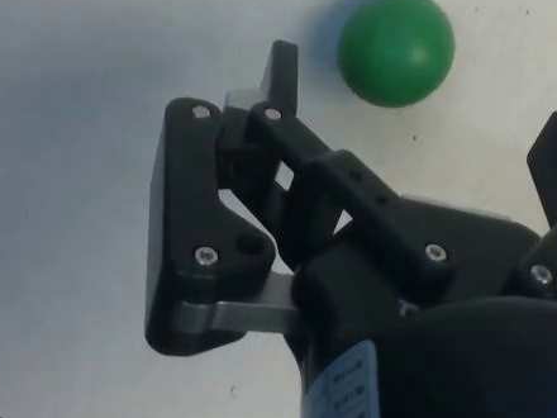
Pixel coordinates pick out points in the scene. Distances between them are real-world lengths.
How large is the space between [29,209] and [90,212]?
0.027 metres

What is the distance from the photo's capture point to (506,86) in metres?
0.329

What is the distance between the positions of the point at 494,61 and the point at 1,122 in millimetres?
208

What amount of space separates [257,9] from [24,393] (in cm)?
26.3

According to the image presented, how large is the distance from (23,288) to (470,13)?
25.0 centimetres

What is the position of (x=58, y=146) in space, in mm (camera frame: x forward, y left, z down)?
(341, 94, -27)

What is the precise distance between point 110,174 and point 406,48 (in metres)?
0.150

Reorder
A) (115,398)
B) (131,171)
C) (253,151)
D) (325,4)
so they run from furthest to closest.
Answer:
(115,398), (131,171), (325,4), (253,151)

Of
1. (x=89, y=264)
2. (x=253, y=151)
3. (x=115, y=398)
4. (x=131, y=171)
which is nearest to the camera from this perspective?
(x=253, y=151)

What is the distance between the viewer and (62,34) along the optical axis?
1.011 feet

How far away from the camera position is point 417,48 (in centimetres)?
27.2

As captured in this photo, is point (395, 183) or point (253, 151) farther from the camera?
point (395, 183)

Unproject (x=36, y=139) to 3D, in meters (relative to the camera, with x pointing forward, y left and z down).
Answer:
(0.338, 0.103, -0.030)

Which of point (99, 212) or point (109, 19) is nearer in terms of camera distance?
point (109, 19)

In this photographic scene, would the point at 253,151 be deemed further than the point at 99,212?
No

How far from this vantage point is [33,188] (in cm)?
35.4

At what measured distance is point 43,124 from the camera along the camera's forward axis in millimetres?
333

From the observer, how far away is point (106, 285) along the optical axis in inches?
15.48

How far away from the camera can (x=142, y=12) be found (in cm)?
30.3

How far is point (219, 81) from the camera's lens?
0.323m

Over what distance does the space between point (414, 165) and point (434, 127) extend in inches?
0.86

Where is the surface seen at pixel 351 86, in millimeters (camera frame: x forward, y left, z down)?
(293, -28, -47)

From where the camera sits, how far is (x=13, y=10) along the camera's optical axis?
0.302 m
